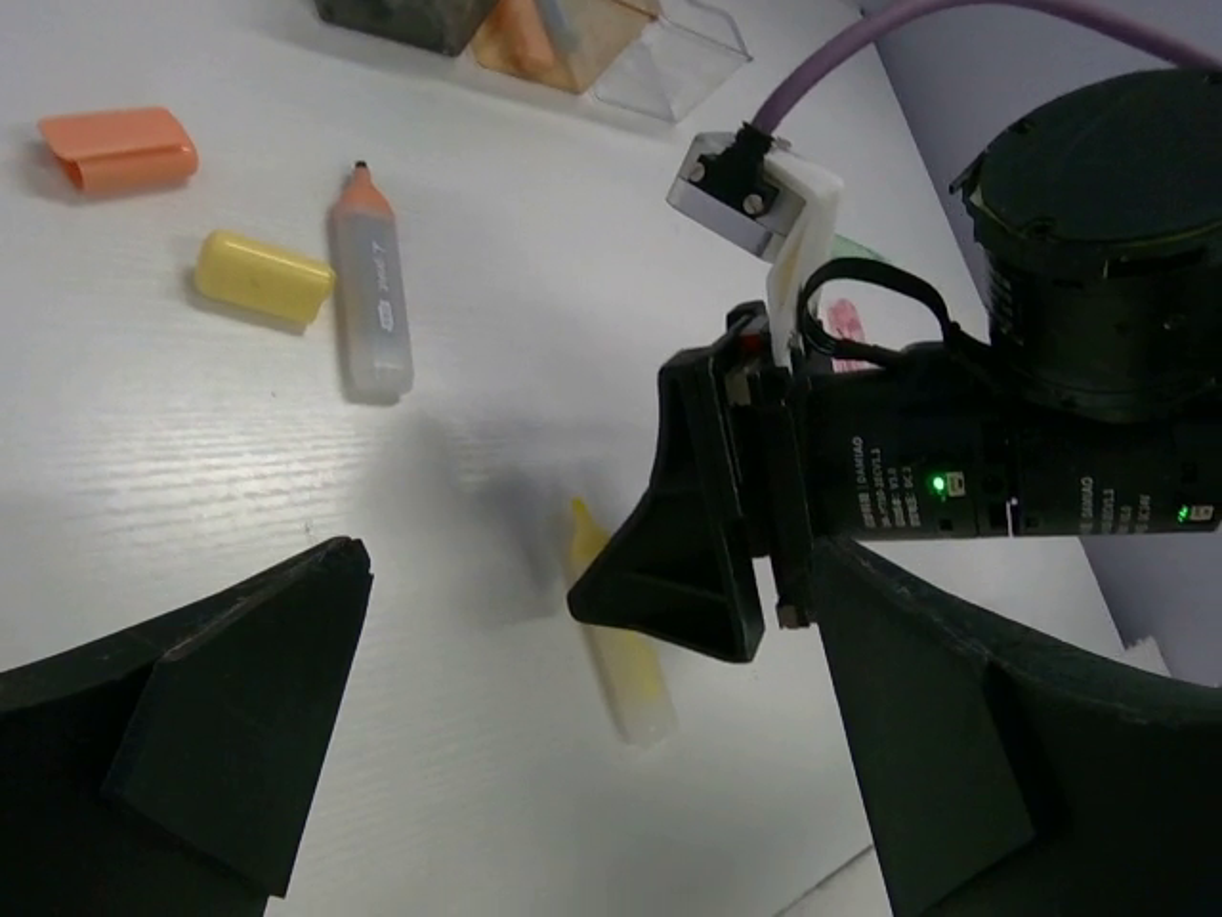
(1) Length of the orange cap at 117,151?
(1) 0.087 m
(2) 0.412 m
(3) 0.190 m
(4) 0.040 m
Solution: (4)
(2) Would you mind estimating how wide the yellow cap at 243,272 is?
Solution: 0.023 m
(3) Give me the depth of the yellow marker at 625,658.
(1) 0.304 m
(2) 0.667 m
(3) 3.216 m
(4) 1.464 m
Solution: (1)
(4) What's the depth to the yellow cap at 243,272?
(1) 0.160 m
(2) 0.247 m
Solution: (2)
